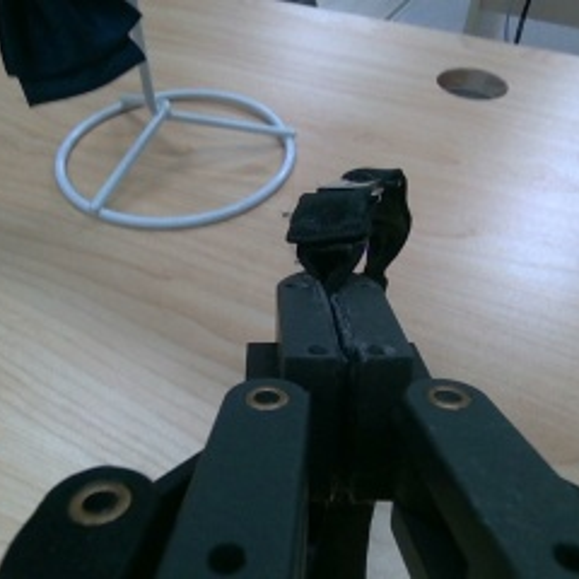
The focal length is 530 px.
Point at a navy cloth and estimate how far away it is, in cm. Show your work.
Location: (68, 51)
Edges: (1, 54), (131, 39)
Apparent size = sqrt((131 - 1)**2 + (54 - 39)**2) = 131 px
True size ~ 4.6 cm
Depth = focal length * true size / apparent size = 530 * 4.6 / 131 = 18.6 cm
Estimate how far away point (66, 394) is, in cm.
19.9
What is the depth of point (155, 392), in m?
0.199
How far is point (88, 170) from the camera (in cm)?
29.6
